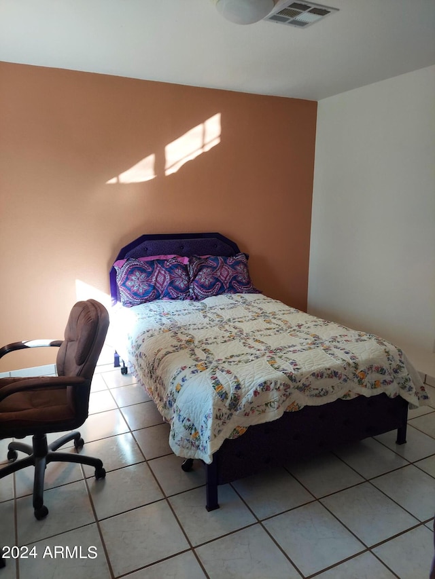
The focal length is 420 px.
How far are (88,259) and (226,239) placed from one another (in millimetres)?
1333

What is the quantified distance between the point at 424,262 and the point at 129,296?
2446mm

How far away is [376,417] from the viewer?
8.13 ft

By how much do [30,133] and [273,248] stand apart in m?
2.53

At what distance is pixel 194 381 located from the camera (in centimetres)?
218

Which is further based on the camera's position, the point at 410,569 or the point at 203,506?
the point at 203,506

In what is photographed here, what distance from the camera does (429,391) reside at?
334 cm

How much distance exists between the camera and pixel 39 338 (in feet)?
11.8

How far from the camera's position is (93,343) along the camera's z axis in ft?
7.23

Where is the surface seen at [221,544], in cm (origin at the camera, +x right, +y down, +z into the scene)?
(2, 116, 192)

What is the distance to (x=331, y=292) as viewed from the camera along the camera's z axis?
4523mm

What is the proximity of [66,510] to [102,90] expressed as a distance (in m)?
3.09

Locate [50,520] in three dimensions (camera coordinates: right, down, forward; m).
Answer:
(-0.81, 1.13, 2.06)

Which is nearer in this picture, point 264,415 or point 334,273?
point 264,415

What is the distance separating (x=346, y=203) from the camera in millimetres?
4215

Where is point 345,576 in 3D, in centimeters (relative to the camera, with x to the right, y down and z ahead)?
(53, 119, 175)

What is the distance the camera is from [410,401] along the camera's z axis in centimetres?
249

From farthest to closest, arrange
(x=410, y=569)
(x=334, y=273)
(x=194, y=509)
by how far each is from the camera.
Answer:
(x=334, y=273)
(x=194, y=509)
(x=410, y=569)

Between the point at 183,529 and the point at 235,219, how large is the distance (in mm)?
2950

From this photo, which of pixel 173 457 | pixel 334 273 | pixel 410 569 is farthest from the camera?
pixel 334 273

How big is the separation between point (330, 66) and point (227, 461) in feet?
9.76

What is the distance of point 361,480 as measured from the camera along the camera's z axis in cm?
233
